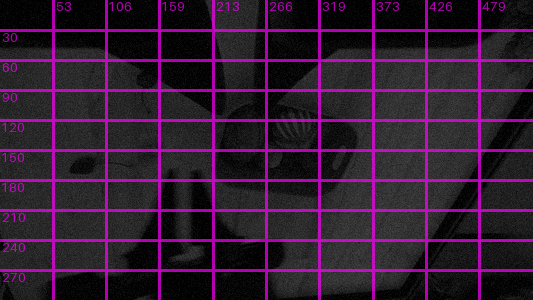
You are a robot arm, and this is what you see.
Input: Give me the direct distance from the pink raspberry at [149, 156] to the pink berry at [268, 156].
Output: ~14.5 cm
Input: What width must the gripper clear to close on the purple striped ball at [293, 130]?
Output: ~5.2 cm
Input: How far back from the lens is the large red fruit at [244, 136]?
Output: ~29.4 cm
